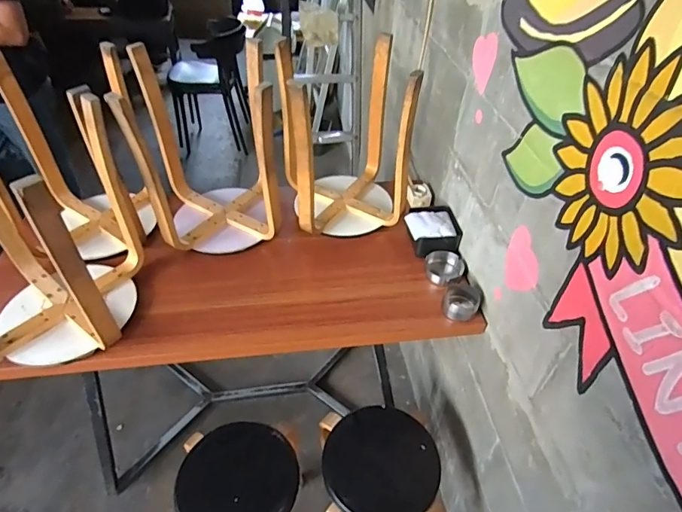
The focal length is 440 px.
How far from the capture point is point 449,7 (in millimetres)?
1185

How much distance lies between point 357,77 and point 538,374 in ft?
6.777

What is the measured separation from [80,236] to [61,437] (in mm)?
810

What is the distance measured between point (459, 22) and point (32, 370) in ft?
4.244

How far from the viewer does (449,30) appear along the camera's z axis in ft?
3.932

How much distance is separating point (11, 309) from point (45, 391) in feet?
2.566

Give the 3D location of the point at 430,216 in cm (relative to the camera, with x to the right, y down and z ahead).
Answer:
(23.8, -10.6, 118.2)

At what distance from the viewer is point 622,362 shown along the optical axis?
61.9cm

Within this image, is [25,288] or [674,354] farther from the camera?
[25,288]

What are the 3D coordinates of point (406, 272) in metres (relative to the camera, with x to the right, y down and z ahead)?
(0.171, 0.045, 1.162)

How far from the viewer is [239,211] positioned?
128.2 cm

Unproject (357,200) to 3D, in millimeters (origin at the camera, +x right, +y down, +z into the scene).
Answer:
(50, -165, 1318)

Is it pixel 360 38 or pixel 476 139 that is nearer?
pixel 476 139

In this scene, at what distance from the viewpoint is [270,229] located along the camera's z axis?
1.158m

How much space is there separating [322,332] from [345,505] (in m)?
0.403

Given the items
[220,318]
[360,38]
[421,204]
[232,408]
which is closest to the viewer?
[220,318]

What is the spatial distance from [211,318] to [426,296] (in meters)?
0.515

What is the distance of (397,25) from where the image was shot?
1.700 m

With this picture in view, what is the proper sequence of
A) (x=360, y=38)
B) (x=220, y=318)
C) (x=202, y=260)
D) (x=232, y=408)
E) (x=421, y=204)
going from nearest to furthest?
(x=220, y=318)
(x=202, y=260)
(x=421, y=204)
(x=232, y=408)
(x=360, y=38)

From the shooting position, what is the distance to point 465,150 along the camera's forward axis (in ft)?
3.646

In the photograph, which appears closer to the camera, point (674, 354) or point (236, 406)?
point (674, 354)

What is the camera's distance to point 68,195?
4.219 feet

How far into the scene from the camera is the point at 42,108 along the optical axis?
1.898 m
